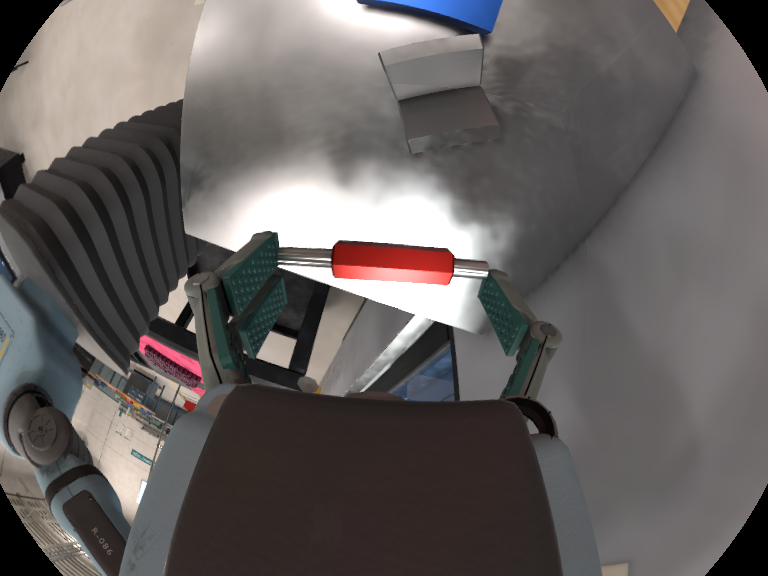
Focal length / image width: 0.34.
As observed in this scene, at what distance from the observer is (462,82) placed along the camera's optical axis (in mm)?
92

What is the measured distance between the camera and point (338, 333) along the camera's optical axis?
2035 mm

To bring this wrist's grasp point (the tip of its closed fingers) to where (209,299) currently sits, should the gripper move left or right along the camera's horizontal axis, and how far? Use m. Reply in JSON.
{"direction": "left", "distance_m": 0.056}

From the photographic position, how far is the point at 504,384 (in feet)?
0.70

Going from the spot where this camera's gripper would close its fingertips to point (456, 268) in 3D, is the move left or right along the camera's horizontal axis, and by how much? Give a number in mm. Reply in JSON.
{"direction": "right", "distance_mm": 37}

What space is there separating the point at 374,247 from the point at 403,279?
2.1 centimetres

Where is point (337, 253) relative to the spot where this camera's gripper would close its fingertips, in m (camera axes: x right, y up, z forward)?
(-0.021, 0.012, -0.011)

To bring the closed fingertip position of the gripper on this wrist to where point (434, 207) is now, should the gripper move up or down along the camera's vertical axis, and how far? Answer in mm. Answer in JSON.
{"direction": "up", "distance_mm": 51}

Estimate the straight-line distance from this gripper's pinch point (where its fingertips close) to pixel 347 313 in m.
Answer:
1.74

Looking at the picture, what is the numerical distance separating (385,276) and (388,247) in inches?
0.56

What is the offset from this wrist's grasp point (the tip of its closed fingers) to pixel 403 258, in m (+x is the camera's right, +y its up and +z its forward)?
(0.010, 0.010, -0.011)

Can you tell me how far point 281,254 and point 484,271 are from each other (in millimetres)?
104

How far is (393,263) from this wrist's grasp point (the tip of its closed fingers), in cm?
1.4

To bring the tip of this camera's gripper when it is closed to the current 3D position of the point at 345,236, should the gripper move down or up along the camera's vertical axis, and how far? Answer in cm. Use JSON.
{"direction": "up", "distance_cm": 3.4}

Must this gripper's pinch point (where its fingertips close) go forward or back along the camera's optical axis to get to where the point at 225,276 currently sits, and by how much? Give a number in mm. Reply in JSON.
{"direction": "back", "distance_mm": 48}

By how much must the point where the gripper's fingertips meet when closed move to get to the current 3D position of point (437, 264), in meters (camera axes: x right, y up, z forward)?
(0.027, 0.007, -0.011)

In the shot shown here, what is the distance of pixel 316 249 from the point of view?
0.13 m

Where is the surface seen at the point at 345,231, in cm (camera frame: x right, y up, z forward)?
(-2.9, 4.2, 18.8)

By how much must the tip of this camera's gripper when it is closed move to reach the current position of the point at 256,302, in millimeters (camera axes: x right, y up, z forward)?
(-60, -11, -19)

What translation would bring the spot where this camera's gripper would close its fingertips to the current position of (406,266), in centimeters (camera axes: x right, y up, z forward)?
(1.2, 0.6, -1.1)
